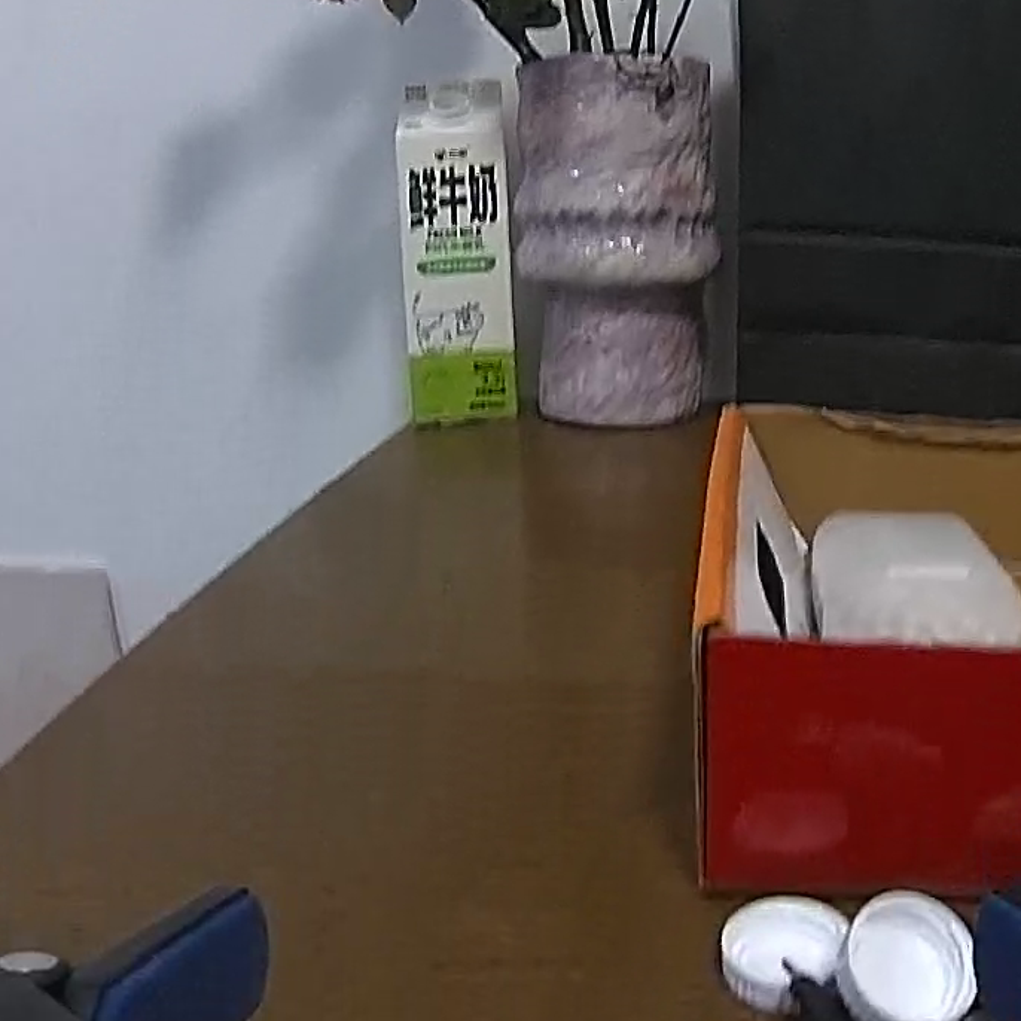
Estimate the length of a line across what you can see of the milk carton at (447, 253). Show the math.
Actual size ~ 7.0 cm
Edge pixels: (402, 256), (508, 251)
Apparent size = sqrt((508 - 402)**2 + (256 - 251)**2) = 106 px
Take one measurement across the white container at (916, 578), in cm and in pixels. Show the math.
Actual size ~ 6.9 cm
Edge pixels: (808, 576), (1015, 581)
Apparent size = sqrt((1015 - 808)**2 + (581 - 576)**2) = 207 px
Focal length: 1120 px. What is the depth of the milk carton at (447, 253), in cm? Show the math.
Depth = focal length * actual size / apparent size = 1120 * 7.0 / 106 = 74.0 cm
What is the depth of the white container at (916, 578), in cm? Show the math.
Depth = focal length * actual size / apparent size = 1120 * 6.9 / 207 = 37.3 cm
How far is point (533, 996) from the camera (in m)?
0.243
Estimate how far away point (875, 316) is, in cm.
66.5
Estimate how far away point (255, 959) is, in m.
0.136
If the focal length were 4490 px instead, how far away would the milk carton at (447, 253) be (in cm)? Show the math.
Depth = focal length * actual size / apparent size = 4490 * 7.0 / 106 = 296.5 cm
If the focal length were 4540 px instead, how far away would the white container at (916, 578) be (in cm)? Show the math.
Depth = focal length * actual size / apparent size = 4540 * 6.9 / 207 = 151.3 cm
